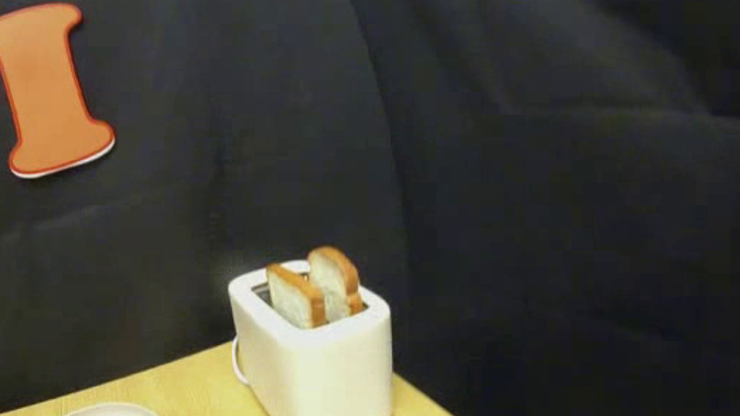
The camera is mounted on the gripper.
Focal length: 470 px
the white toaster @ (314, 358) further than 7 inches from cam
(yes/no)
yes
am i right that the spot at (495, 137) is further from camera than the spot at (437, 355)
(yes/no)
no
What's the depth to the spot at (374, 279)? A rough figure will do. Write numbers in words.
thirty-six inches
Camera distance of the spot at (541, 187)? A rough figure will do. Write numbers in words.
twenty-seven inches
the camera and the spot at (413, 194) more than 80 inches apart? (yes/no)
no
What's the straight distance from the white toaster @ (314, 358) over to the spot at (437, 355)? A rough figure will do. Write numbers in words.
twenty-three inches
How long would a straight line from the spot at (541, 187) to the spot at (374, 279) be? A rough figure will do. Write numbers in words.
sixteen inches
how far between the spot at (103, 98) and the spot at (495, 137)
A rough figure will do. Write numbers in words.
twenty-four inches
